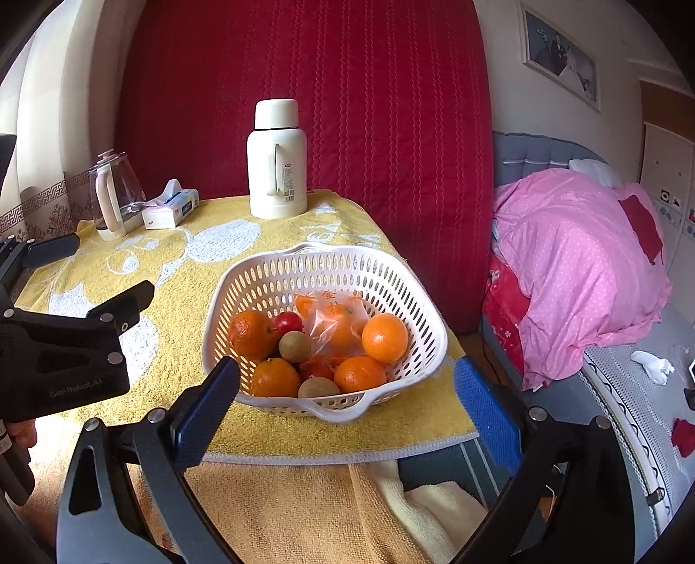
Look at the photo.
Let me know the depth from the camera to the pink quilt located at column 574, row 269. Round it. 27 inches
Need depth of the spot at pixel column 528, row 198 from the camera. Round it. 42 inches
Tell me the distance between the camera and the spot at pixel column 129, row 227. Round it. 18 inches
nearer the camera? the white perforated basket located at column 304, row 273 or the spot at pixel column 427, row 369 the spot at pixel column 427, row 369
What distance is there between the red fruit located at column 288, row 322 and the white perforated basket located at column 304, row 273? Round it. 2 inches
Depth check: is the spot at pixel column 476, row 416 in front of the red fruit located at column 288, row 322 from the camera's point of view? yes
